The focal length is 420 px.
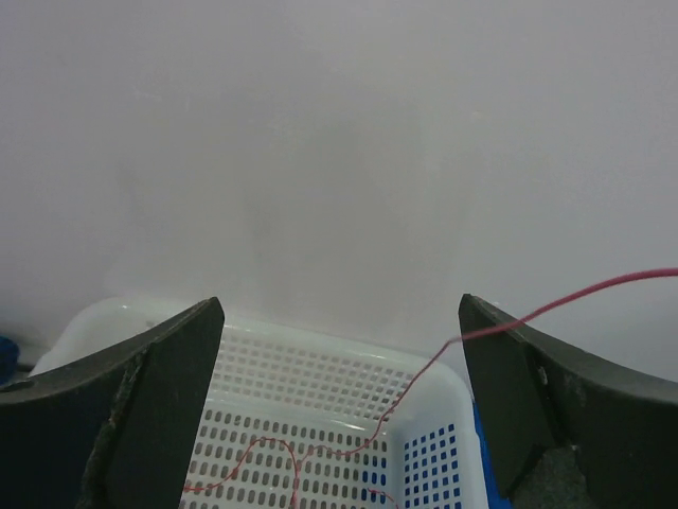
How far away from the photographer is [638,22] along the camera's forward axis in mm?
177

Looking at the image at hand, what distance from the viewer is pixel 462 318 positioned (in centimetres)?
15.0

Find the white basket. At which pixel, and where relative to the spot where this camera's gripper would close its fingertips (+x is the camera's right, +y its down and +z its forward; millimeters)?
(318, 341), offset (-22, 59, 224)

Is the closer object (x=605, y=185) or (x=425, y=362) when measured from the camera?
(x=605, y=185)

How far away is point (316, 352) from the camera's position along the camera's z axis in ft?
1.239

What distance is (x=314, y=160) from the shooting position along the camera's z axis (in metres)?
0.240

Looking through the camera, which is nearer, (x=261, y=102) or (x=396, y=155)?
(x=261, y=102)

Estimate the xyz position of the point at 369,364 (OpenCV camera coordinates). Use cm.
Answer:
(2.2, 10.0, 38.4)

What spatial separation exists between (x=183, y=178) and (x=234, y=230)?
5.0 cm

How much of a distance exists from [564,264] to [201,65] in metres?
0.265

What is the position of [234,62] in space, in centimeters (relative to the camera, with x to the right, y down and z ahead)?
(-5.3, -9.3, 19.9)

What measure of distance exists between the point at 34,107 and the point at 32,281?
18.5cm

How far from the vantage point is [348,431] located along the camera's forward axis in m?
0.426

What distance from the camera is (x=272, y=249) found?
300 millimetres

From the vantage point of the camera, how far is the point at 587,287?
0.313 metres

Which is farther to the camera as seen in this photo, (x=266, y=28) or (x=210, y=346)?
(x=266, y=28)

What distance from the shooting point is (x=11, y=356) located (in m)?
0.387

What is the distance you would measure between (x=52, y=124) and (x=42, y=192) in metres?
0.061
